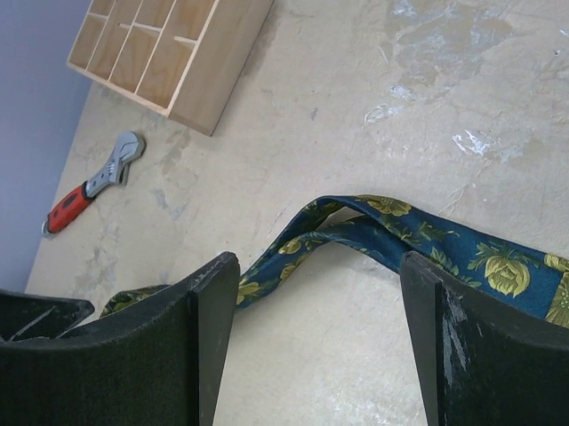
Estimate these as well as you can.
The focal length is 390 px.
Between point (77, 164) and point (123, 224), which is nearer the lens?
Answer: point (123, 224)
Between point (95, 136) and point (466, 268), which is nearer the lens?
Answer: point (466, 268)
Between point (378, 366) and point (91, 166), which is nearer the lens?
Answer: point (378, 366)
How far does point (65, 50) lie from the point of view of this shot (cm)? A rough figure will do. Just the number.
Answer: 65
